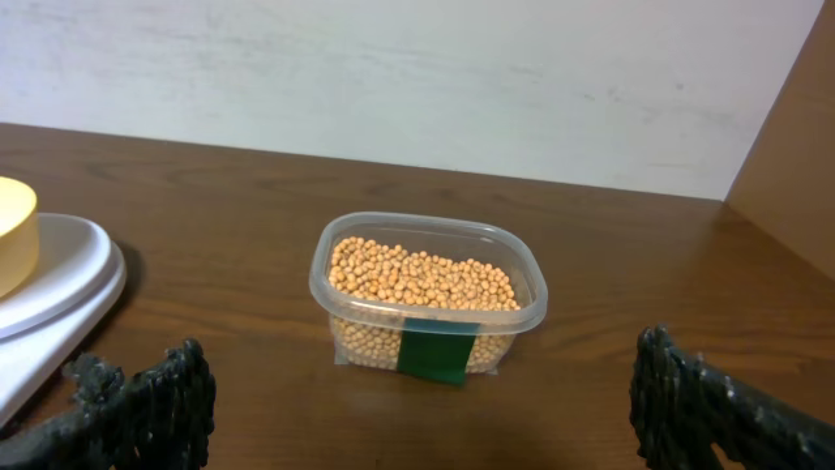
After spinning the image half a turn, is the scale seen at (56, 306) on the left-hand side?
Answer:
no
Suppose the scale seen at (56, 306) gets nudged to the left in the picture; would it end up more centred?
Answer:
no
